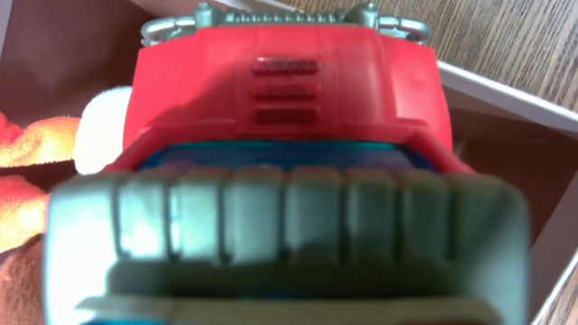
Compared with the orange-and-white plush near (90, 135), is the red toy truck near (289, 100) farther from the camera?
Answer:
No.
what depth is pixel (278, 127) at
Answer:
0.064 metres.
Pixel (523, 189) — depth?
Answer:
0.083 metres.
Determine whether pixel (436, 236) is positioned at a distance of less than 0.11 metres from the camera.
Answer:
Yes.
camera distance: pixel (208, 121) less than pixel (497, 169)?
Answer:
Yes.
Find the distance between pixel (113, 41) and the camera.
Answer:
0.148 metres.
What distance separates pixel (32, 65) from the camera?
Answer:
0.122 metres.
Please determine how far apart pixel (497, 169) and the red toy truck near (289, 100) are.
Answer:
0.084 metres.
